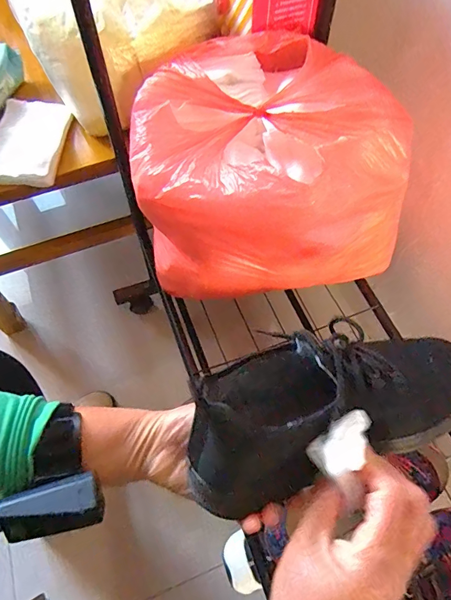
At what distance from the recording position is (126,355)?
99.5 centimetres

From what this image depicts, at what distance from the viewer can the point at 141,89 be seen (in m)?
0.484

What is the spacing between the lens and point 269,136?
49.4cm

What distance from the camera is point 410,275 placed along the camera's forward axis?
0.686 m

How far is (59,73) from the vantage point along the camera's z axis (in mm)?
562

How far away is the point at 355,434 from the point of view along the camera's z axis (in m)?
0.271

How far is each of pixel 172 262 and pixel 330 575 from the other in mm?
382

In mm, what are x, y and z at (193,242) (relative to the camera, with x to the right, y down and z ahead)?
(-37, -66, 471)

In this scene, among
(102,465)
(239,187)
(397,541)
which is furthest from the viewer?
(239,187)

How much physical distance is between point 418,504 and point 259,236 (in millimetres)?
280

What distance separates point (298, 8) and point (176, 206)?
31.5cm

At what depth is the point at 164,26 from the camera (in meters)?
0.515

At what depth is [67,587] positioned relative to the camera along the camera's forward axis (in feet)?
2.227

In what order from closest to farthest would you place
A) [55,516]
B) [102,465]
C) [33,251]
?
[55,516] → [102,465] → [33,251]

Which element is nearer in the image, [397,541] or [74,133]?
[397,541]

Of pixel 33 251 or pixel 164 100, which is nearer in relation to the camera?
pixel 164 100

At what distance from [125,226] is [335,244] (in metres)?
0.435

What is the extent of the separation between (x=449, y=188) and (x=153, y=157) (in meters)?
0.407

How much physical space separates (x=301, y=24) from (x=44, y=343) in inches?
31.53

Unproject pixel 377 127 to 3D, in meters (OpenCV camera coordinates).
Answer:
(0.164, -0.186, 0.443)

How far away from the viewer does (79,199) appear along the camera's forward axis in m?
1.561

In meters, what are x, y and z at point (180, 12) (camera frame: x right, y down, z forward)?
(-0.057, -0.364, 0.522)
